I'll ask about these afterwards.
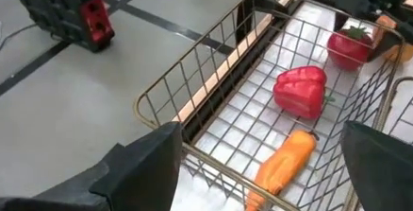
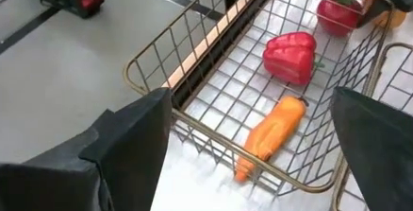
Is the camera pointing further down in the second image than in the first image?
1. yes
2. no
1.
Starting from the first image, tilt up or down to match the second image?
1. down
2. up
1.
